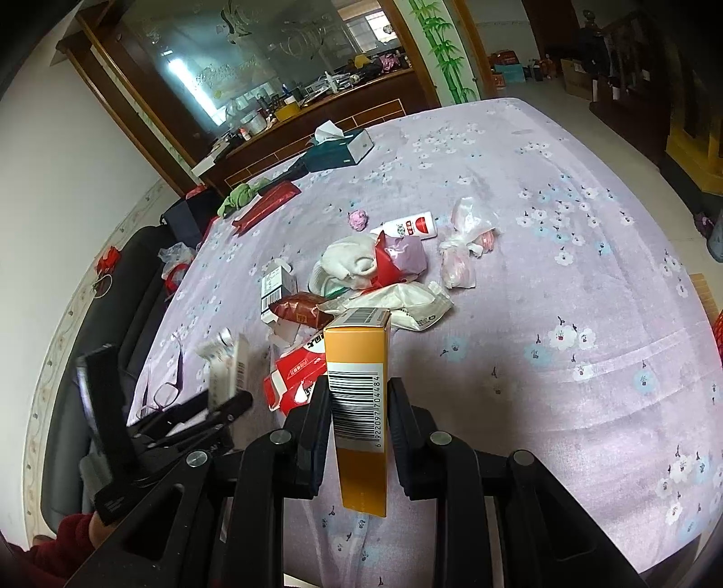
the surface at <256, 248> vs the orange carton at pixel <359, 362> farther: the surface at <256, 248>
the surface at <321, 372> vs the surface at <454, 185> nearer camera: the surface at <321, 372>
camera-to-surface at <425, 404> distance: 0.209 metres
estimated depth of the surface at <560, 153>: 0.295 metres
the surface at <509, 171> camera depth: 0.321 metres
